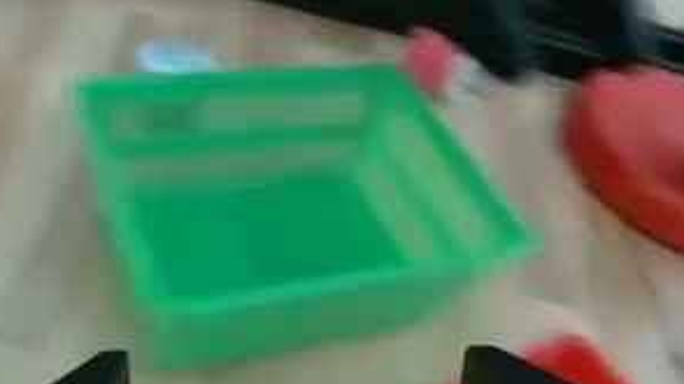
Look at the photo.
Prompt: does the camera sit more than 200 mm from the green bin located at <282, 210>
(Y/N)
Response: Y

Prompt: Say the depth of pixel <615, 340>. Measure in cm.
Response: 35.5 cm

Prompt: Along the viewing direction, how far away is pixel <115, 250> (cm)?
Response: 29.7 cm

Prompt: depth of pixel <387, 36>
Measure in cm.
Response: 48.8 cm

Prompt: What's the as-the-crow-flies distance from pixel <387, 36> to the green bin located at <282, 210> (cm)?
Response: 18.7 cm

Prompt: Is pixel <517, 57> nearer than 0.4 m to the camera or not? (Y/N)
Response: Y

